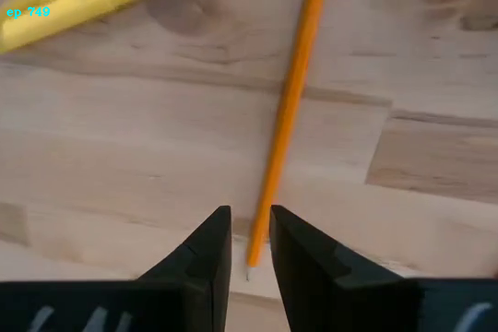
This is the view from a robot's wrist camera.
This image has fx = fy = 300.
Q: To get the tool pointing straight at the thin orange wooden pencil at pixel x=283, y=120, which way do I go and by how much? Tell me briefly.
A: Roughly 1.7 centimetres right and 2.6 centimetres up.
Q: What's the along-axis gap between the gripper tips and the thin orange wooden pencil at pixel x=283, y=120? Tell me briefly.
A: Around 4.5 centimetres to go.
